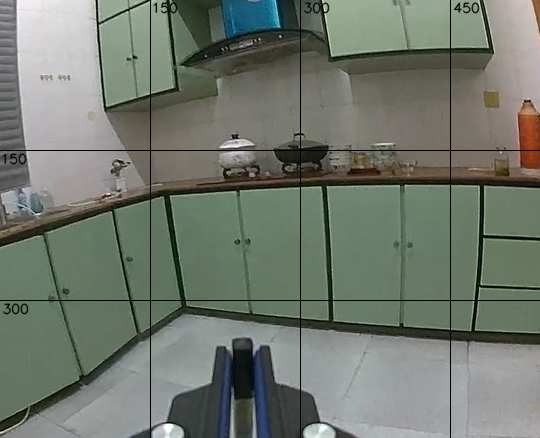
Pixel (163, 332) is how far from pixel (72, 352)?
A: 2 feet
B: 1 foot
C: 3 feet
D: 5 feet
A: 2 feet
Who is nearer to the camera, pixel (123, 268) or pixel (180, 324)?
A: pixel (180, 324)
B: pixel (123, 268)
B: pixel (123, 268)
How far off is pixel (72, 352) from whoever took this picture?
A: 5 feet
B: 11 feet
A: 5 feet
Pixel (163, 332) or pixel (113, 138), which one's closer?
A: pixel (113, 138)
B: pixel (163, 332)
B: pixel (163, 332)
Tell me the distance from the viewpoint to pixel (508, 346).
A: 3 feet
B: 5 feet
B: 5 feet
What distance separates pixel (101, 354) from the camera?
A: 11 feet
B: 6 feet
B: 6 feet
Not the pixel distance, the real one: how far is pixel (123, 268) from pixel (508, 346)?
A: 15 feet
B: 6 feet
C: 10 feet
B: 6 feet
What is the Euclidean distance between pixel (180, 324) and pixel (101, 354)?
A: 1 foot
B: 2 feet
B: 2 feet
